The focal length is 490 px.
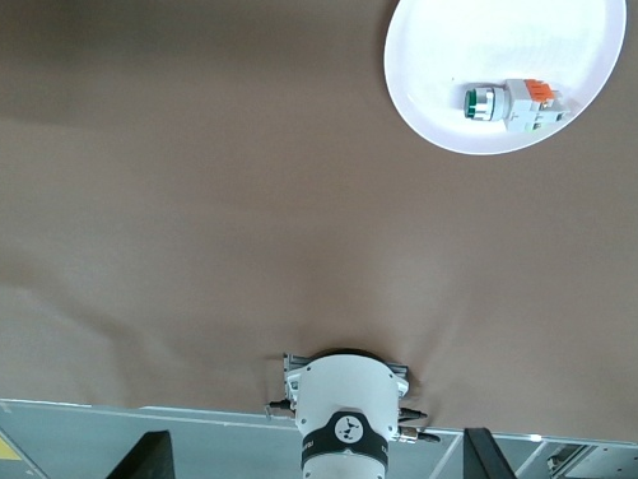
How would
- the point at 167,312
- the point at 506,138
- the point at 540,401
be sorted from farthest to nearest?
1. the point at 540,401
2. the point at 167,312
3. the point at 506,138

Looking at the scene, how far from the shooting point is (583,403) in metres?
0.780

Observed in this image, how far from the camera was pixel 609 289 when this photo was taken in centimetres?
58.7

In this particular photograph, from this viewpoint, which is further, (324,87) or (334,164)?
(334,164)

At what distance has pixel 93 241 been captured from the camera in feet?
1.952

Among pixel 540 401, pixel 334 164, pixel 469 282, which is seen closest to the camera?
pixel 334 164

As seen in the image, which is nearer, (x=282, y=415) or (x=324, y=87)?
(x=324, y=87)

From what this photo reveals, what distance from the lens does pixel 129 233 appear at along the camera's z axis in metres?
0.582

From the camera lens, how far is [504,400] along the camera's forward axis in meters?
0.790

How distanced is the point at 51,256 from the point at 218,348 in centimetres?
25.6

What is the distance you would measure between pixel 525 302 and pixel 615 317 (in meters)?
0.131

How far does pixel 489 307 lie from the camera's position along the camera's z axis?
2.058ft

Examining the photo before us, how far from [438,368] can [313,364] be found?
19.0 cm

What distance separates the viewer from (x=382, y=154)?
18.91 inches

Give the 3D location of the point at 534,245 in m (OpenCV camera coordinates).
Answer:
(0.245, 0.006, 0.546)

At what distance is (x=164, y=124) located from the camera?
0.476 metres

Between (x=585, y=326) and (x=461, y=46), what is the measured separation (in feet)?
1.446

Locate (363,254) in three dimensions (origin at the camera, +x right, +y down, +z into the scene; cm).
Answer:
(5.3, 1.7, 57.7)

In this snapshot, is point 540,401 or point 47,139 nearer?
point 47,139

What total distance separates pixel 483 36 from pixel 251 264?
35.7 centimetres

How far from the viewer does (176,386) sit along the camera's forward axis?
827mm

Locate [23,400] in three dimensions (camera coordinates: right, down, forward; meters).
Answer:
(-0.527, 0.289, 0.899)
